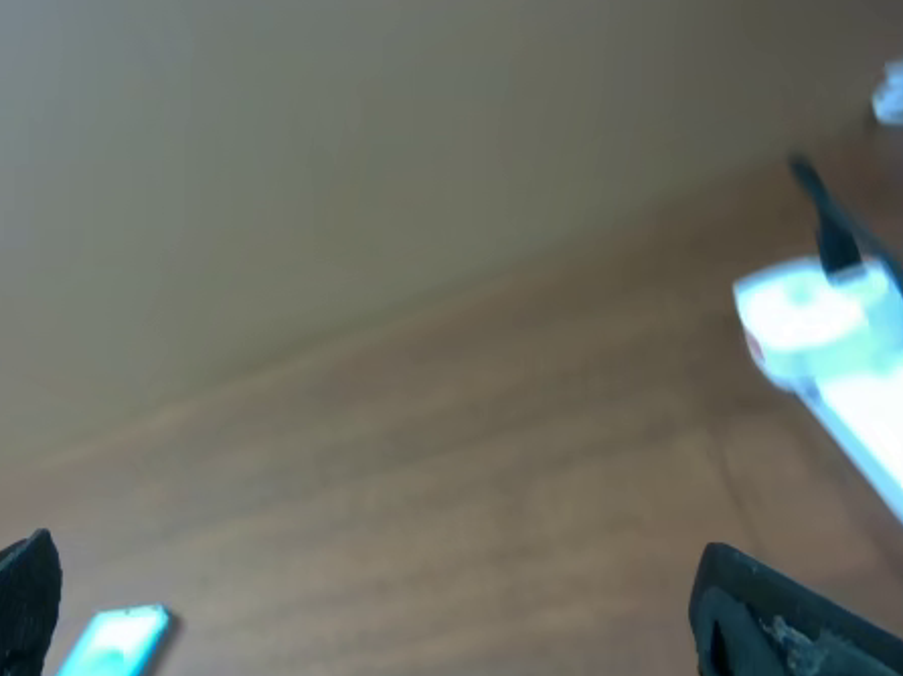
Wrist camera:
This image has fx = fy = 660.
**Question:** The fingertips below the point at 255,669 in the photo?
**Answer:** no

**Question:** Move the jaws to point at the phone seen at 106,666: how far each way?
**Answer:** left by 16 cm; down by 27 cm

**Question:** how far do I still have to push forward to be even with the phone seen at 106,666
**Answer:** 19 cm

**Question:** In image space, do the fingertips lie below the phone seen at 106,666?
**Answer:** no

